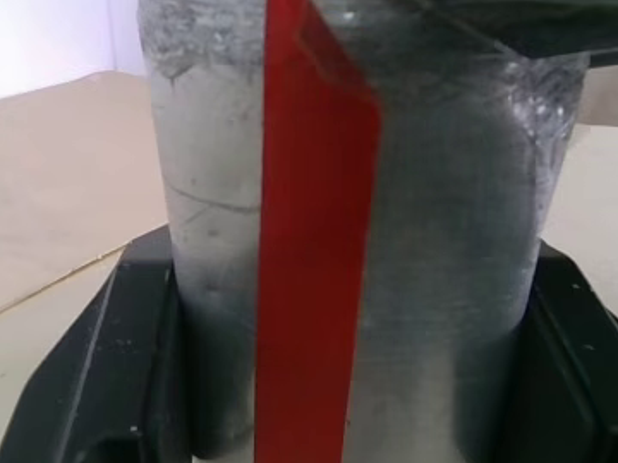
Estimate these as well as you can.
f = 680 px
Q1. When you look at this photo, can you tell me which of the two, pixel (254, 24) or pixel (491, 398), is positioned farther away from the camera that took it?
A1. pixel (491, 398)

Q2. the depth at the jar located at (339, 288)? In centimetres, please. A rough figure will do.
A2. about 6cm

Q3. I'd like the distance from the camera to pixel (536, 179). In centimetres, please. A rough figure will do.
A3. about 6cm

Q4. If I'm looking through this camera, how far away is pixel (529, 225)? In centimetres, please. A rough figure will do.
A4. about 7cm

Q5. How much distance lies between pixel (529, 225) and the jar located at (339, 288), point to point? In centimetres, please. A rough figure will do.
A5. about 2cm

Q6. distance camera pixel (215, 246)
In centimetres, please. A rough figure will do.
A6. about 7cm

